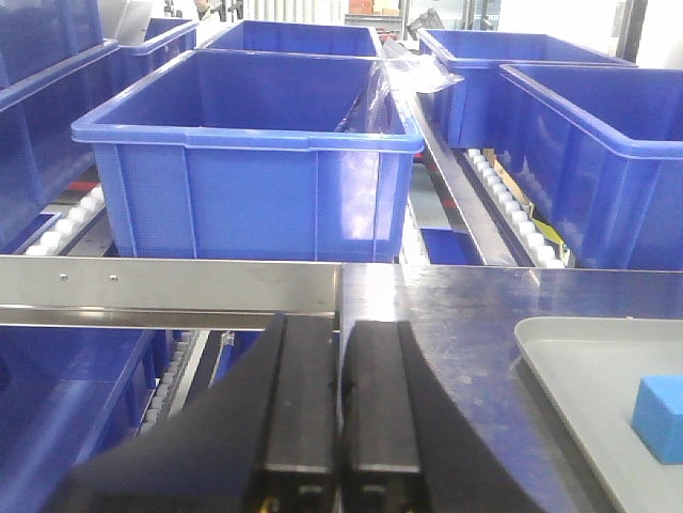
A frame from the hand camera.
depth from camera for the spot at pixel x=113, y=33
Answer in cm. 119.5cm
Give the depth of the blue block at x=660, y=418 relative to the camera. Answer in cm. 29.1cm
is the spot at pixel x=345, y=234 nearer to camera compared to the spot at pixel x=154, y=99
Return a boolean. True
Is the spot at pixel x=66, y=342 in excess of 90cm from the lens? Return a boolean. True
